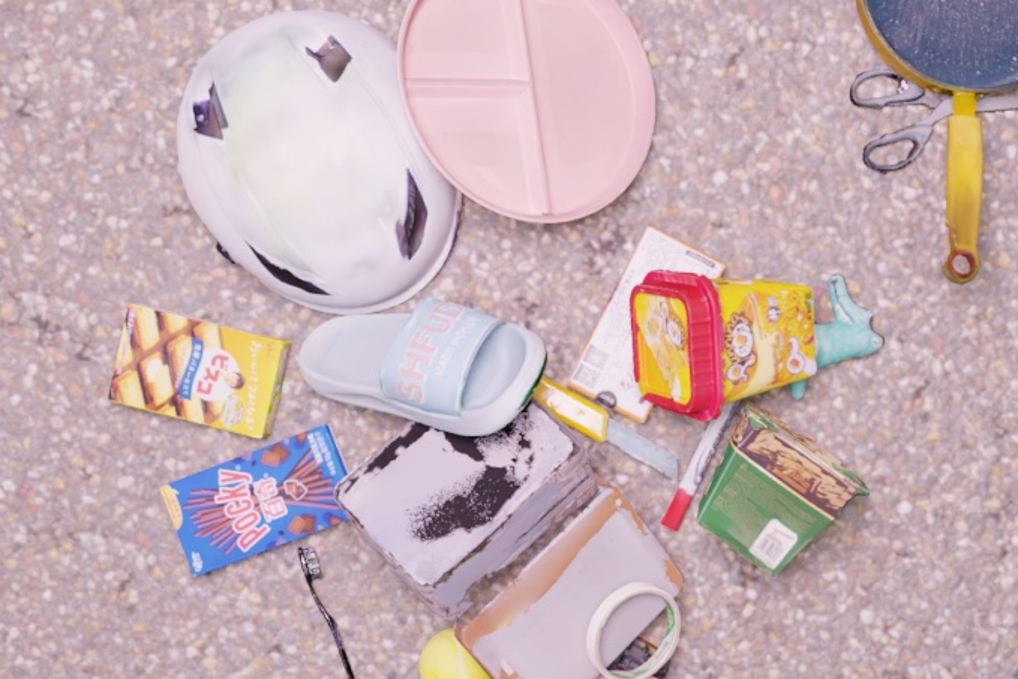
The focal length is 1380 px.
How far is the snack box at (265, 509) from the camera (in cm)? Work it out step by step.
Opposite edges: (176, 533), (346, 469)
Actual size parallel to the image plane ≈ 15.7 cm
Size in pixels = sqrt((346 - 176)^2 + (533 - 469)^2) = 182 px
Depth = focal length * actual size / size in pixels = 1380 * 15.7 / 182 = 119.0 cm
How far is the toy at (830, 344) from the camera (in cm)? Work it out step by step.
Opposite edges: (840, 274), (796, 399)
Actual size parallel to the image plane ≈ 11.2 cm
Size in pixels = sqrt((840 - 796)^2 + (399 - 274)^2) = 133 px
Depth = focal length * actual size / size in pixels = 1380 * 11.2 / 133 = 116.2 cm
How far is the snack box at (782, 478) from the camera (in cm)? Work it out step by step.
Opposite edges: (744, 406), (866, 494)
Actual size parallel to the image plane ≈ 12.4 cm
Size in pixels = sqrt((866 - 744)^2 + (494 - 406)^2) = 150 px
Depth = focal length * actual size / size in pixels = 1380 * 12.4 / 150 = 114.1 cm
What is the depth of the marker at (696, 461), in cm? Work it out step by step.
Opposite edges: (730, 403), (667, 529)
Actual size parallel to the image plane ≈ 12.1 cm
Size in pixels = sqrt((730 - 667)^2 + (529 - 403)^2) = 141 px
Depth = focal length * actual size / size in pixels = 1380 * 12.1 / 141 = 118.4 cm
